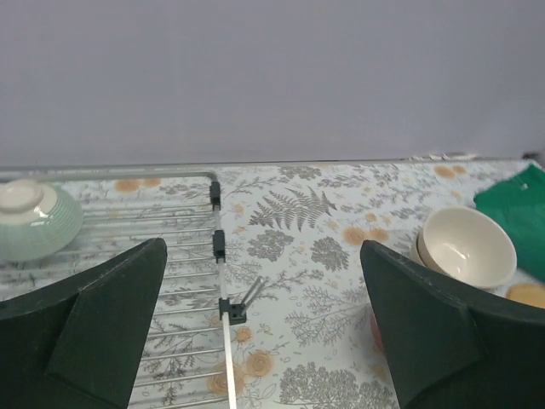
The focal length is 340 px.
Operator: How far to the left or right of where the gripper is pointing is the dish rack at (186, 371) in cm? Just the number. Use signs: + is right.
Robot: -8.7
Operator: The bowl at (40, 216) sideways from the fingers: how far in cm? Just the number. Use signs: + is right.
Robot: -26.2
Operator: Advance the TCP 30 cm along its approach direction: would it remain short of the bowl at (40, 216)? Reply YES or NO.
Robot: NO
